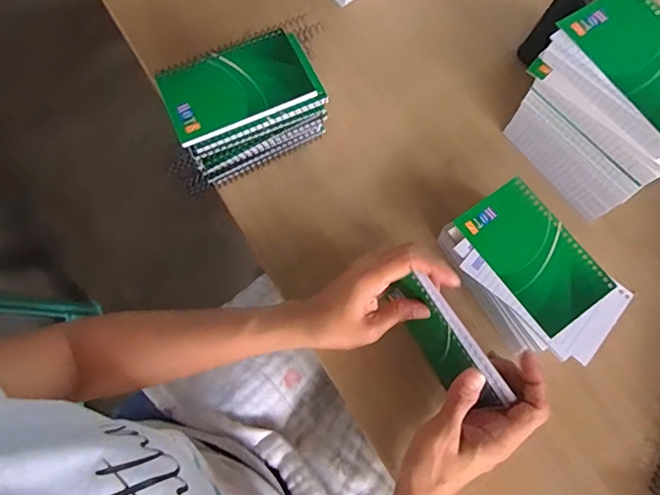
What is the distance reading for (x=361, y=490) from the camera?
1.754 ft

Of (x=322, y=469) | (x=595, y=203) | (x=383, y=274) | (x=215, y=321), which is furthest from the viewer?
(x=322, y=469)

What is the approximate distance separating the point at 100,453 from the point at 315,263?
0.27 meters

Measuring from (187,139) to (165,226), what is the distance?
4.174 feet

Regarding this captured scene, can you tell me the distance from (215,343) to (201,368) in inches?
1.08

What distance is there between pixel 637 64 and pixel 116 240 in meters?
1.54

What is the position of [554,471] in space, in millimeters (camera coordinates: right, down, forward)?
(202, 202, 414)

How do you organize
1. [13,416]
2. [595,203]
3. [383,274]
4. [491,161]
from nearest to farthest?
[13,416], [383,274], [595,203], [491,161]

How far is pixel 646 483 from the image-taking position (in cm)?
40.3

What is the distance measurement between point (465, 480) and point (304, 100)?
0.34 m

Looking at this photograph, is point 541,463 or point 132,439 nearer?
point 132,439

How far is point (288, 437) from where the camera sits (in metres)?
0.58

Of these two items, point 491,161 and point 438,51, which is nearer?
point 491,161

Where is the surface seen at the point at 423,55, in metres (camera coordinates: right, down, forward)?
(0.113, -0.232, 0.559)

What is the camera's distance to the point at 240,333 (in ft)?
1.29

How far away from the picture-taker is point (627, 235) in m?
0.48

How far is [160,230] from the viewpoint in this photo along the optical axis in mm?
1600

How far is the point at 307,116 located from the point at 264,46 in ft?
0.25

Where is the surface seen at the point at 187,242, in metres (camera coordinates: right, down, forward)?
(-0.505, -0.017, 1.628)

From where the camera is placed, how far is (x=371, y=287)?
0.36 m

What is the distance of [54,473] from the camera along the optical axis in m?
0.22

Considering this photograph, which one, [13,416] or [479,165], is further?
[479,165]

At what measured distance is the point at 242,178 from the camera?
490 millimetres
